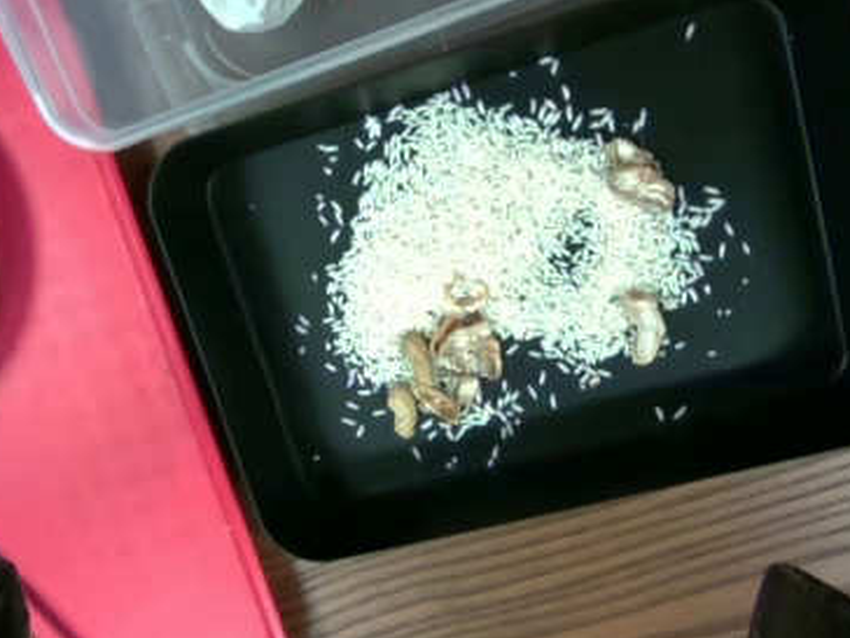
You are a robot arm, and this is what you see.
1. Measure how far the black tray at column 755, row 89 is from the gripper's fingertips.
The black tray at column 755, row 89 lies roughly 28.3 centimeters from the fingertips.
